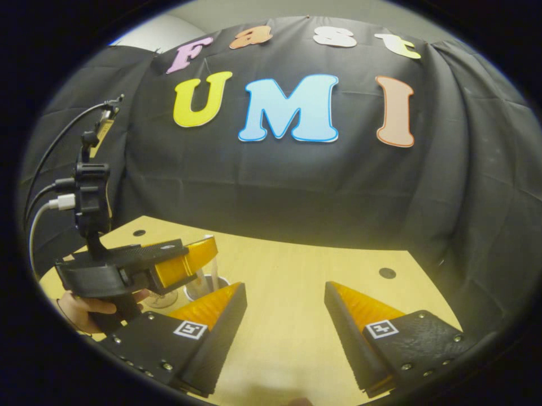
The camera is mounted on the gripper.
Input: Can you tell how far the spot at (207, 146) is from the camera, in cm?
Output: 65.6
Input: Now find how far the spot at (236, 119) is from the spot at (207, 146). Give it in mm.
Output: 157
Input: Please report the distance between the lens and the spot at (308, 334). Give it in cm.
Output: 21.9
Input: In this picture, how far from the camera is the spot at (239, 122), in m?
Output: 0.601
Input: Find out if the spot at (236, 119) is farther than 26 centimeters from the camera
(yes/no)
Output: Yes
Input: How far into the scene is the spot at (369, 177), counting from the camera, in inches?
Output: 20.4
